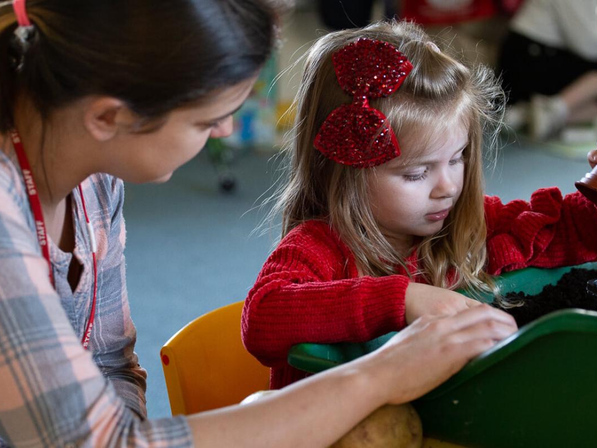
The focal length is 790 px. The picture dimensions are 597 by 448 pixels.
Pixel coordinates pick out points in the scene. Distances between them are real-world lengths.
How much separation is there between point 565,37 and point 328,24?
1.08 m

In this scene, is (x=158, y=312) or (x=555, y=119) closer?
(x=158, y=312)

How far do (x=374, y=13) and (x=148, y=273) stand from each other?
6.66ft

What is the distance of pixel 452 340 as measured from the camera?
25.7 inches

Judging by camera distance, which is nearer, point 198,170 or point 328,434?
point 328,434

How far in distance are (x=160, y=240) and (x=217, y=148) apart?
551 mm

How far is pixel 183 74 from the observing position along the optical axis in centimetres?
67

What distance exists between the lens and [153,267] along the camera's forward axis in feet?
8.09

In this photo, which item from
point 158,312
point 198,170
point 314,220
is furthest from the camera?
point 198,170

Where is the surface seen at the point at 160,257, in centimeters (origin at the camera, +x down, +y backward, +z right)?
(11, -253, -44)

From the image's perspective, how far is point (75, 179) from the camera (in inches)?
31.3

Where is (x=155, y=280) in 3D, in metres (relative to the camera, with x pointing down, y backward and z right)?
(0.17, -2.38, -0.43)

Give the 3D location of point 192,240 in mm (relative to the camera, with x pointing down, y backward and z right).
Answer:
(56, -2658, -356)

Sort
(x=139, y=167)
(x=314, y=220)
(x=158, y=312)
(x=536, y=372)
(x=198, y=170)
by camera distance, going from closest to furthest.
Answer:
(x=536, y=372) → (x=139, y=167) → (x=314, y=220) → (x=158, y=312) → (x=198, y=170)

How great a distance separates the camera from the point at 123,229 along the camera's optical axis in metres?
1.01

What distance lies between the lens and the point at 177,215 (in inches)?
114

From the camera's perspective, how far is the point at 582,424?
0.61 meters

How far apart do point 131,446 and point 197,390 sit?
1.41 ft

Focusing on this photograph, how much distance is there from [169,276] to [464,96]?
1.54 m

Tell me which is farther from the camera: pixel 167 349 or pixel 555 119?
pixel 555 119

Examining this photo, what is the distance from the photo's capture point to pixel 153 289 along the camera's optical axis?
7.60 ft

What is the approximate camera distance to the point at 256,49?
2.36ft

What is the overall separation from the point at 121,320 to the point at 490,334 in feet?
1.72
